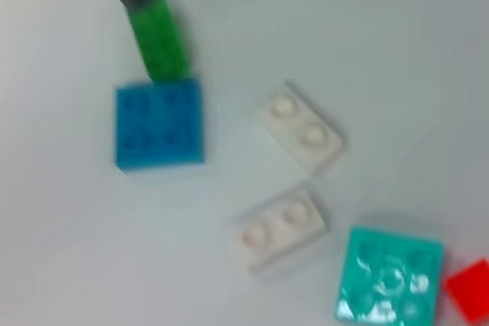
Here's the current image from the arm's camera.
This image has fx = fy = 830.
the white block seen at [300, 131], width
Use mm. approximately 16 mm
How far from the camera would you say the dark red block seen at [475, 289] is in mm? approximately 265 mm
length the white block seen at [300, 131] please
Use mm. approximately 32 mm
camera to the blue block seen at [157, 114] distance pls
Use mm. approximately 302 mm
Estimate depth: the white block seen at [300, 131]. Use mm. approximately 295 mm
